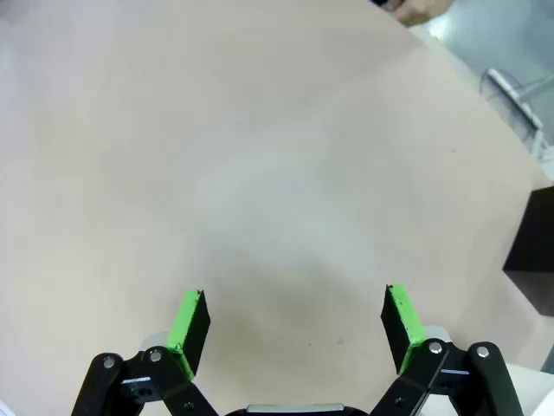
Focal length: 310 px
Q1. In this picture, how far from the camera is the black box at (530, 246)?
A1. 260 mm

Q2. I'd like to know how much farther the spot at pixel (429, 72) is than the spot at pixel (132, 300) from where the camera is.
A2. 65 mm

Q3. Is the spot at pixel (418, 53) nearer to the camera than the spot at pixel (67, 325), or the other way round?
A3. The spot at pixel (67, 325)

